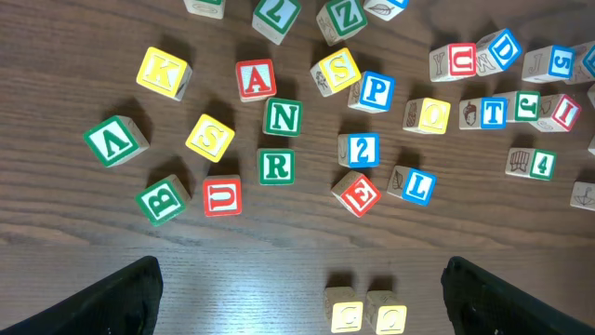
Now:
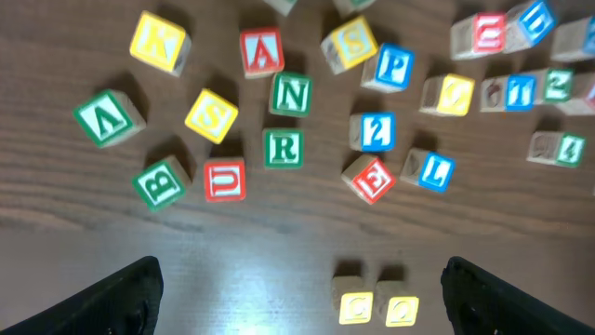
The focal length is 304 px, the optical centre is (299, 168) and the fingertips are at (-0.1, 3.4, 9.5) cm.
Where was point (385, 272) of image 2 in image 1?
[375, 282]
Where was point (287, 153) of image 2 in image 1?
[280, 170]
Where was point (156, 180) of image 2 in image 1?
[159, 197]
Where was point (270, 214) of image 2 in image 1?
[264, 228]
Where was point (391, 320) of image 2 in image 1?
[381, 328]
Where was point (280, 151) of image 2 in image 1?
[273, 169]
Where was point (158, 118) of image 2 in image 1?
[161, 140]
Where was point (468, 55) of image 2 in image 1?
[445, 78]
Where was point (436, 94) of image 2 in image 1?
[417, 115]
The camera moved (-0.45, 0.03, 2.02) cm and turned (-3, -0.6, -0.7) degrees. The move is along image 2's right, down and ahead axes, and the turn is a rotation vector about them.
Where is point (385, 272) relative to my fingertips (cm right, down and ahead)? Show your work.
Same point in image 1: (375, 282)
Lens distortion: small
With the camera's turn undone = (375, 282) rotated by (3, 0.6, 0.7) degrees = (376, 265)
Disparity in x = 376 - 385 = -9 px, too small to triangulate
Depth by eye ≈ 30.8 cm
Right of the camera = (x - centre x) × depth / focal length = (385 - 299) × 30.8 / 304 = 8.7 cm
Down from the camera = (y - centre y) × depth / focal length = (272 - 168) × 30.8 / 304 = 10.5 cm
From the fingertips = (right, down, depth) - fingertips = (8.7, 10.5, 30.8) - (-0.1, 3.4, 9.5) = (8.8, 7.1, 21.3) cm
Between the fingers? no
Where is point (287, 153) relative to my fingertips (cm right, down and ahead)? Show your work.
Same point in image 1: (280, 170)
Lens distortion: small
With the camera's turn undone = (280, 170) rotated by (3, 0.6, 0.7) degrees = (283, 154)
Disparity in x = 283 - 287 = -4 px, too small to triangulate
Depth by eye ≈ 23.9 cm
Right of the camera = (x - centre x) × depth / focal length = (287 - 299) × 23.9 / 304 = -0.9 cm
Down from the camera = (y - centre y) × depth / focal length = (153 - 168) × 23.9 / 304 = -1.2 cm
From the fingertips = (right, down, depth) - fingertips = (-0.9, -1.2, 23.9) - (-0.1, 3.4, 9.5) = (-0.8, -4.6, 14.4) cm
Between the fingers? no
